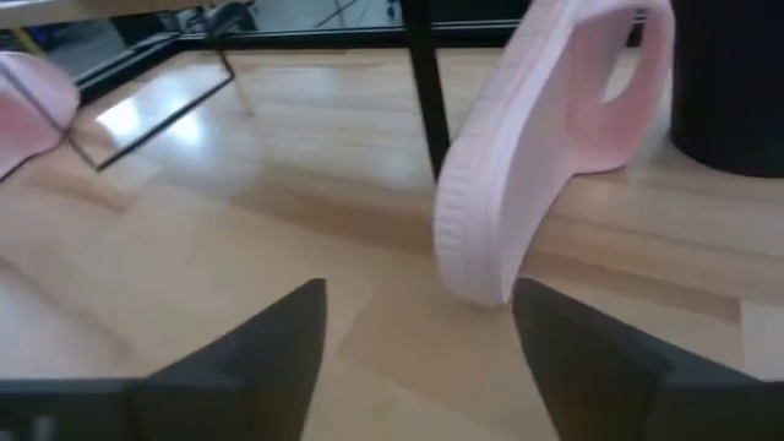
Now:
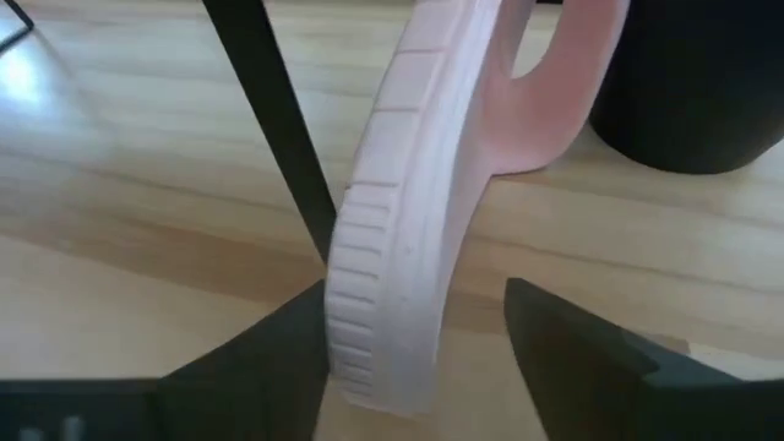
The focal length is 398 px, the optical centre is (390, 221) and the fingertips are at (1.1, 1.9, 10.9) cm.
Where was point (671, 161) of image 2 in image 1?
[742, 165]
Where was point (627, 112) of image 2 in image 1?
[700, 124]
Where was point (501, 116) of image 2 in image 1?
[584, 127]
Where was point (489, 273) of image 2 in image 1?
[564, 240]
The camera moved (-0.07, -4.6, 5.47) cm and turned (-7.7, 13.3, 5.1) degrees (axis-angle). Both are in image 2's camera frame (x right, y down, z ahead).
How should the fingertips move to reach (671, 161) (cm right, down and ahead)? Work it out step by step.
In image 1: (742, 165)
Lens distortion: small
With the camera's turn undone = (742, 165) rotated by (7.7, -13.3, -5.1) degrees = (603, 98)
Parallax in x = 603 - 671 = -68 px
Pixels from centre = 603 - 390 = 213 px
Depth = (focal length * move right - pixels from centre * move ahead) / parallax = (398 * (-0.07) - 213 * 5.47) / (-68) = (-27.86 - 1165.11) / (-68) = -1192.97 / (-68) = 17.5 cm
Right of the camera ~ 12.5 cm
Down from the camera ~ -2.7 cm
From the fingertips = (right, down, depth) - fingertips = (12.5, -2.7, 17.5) - (1.1, 1.9, 10.9) = (11.4, -4.6, 6.6) cm
If I closed now, would that point be between the fingertips? no
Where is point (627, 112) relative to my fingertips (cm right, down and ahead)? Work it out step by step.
In image 1: (700, 124)
Lens distortion: small
With the camera's turn undone = (700, 124) rotated by (7.7, -13.3, -5.1) degrees = (571, 61)
Parallax in x = 571 - 627 = -56 px
Pixels from centre = 571 - 390 = 181 px
Depth = (focal length * move right - pixels from centre * move ahead) / parallax = (398 * (-0.07) - 181 * 5.47) / (-56) = (-27.86 - 990.07) / (-56) = -1017.93 / (-56) = 18.2 cm
Right of the camera ~ 11.0 cm
Down from the camera ~ -5.1 cm
From the fingertips = (right, down, depth) - fingertips = (11.0, -5.1, 18.2) - (1.1, 1.9, 10.9) = (9.9, -7.0, 7.3) cm
If I closed now, would that point be between the fingertips? no
